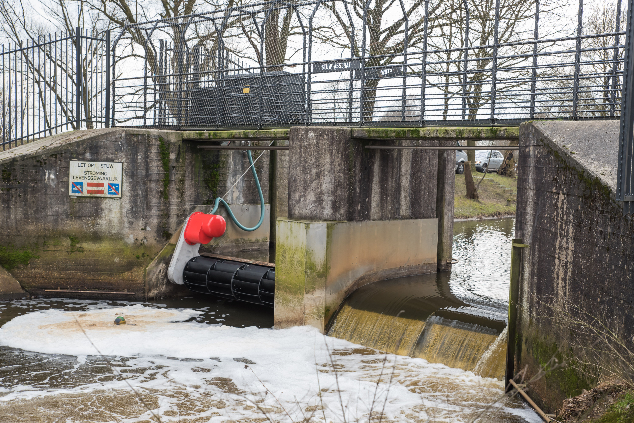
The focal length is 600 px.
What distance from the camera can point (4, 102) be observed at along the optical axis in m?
13.1

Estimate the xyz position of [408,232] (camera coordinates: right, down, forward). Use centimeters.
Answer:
(180, 42, 1179)

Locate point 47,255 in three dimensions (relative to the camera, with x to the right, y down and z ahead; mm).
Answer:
(-5236, 852, 11625)

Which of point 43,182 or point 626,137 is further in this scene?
point 43,182

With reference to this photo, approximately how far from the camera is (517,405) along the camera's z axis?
656 cm

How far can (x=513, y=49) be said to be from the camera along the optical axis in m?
17.5

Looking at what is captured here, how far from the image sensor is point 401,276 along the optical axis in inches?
457

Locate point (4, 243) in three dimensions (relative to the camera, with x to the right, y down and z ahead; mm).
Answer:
(-5977, 615, 11438)

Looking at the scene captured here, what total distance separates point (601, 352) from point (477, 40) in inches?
572

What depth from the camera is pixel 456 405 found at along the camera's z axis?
261 inches

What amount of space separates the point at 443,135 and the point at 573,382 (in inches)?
177

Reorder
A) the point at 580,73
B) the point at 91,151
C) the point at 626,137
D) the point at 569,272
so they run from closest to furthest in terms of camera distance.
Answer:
the point at 626,137 → the point at 569,272 → the point at 580,73 → the point at 91,151

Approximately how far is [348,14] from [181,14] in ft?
37.7

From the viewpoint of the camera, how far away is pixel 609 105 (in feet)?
26.0

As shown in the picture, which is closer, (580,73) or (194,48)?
(580,73)

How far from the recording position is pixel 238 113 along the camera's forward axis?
40.4 ft

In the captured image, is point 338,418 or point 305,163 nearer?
point 338,418

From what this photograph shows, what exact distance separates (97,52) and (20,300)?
218 inches

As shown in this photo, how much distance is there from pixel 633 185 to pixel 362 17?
1068 centimetres

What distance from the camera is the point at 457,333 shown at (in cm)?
815

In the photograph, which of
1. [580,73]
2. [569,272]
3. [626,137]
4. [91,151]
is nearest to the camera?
[626,137]

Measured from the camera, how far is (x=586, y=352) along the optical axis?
5039mm

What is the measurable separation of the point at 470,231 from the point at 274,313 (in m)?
13.3
